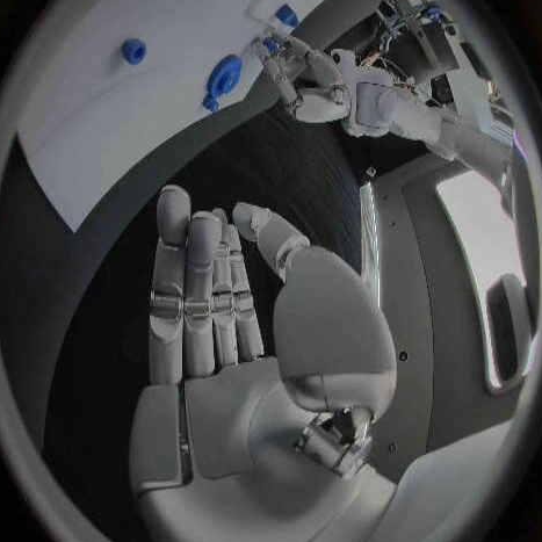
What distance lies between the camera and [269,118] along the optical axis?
1.111m

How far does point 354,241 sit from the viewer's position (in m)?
1.755

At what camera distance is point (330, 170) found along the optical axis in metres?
1.652

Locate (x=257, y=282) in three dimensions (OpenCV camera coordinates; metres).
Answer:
(-0.071, 0.049, 0.806)

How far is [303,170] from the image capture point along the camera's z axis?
49.71 inches

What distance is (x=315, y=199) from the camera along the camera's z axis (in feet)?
4.238

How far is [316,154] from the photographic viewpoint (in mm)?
1499

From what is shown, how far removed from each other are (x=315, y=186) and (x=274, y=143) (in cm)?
49.1

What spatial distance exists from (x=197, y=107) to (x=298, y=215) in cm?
97.9

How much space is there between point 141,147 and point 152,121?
0.115ft

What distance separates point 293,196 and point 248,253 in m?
0.548

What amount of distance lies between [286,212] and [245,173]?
0.336 meters

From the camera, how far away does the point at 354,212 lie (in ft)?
6.051

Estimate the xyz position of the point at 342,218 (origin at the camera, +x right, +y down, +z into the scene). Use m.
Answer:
(0.813, -0.466, 1.620)

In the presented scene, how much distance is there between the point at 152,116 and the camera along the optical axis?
11.1cm

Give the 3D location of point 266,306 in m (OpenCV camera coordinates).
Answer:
(-0.023, 0.153, 0.820)

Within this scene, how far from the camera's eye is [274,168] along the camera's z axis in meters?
1.021
